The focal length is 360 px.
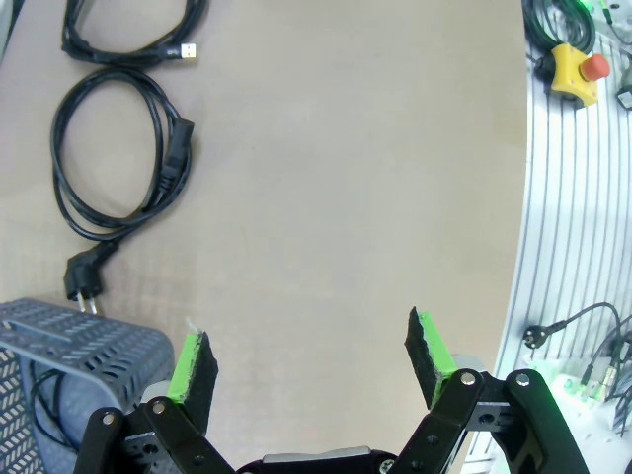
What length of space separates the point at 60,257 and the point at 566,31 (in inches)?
30.98

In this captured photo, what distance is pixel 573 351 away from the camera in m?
0.466

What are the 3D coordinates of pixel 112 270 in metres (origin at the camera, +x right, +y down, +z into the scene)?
(-0.189, 0.026, 0.293)

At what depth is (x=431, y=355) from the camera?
0.356 feet

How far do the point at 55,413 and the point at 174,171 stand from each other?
0.313 meters

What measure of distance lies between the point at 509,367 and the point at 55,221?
615 millimetres

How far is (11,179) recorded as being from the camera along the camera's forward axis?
28.0 cm

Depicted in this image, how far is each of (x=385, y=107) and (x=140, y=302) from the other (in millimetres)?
279

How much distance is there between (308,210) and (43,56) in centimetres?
34.5

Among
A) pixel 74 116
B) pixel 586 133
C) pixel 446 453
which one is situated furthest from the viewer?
pixel 586 133

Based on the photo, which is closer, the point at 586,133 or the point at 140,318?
the point at 140,318

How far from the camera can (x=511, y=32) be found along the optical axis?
0.954 feet

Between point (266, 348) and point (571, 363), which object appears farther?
point (571, 363)

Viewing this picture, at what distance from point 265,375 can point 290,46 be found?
29.4 cm

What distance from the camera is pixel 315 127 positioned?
11.47 inches

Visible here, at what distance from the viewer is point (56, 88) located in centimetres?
27.6

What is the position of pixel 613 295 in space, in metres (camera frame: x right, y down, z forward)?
(0.515, 0.093, 0.466)

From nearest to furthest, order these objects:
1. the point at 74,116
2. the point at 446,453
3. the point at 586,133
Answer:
the point at 446,453 → the point at 74,116 → the point at 586,133

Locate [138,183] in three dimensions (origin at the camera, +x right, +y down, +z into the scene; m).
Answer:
(-0.159, -0.052, 0.289)

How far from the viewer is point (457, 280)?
0.306m

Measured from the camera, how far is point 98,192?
0.287m

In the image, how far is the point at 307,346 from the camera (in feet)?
0.998
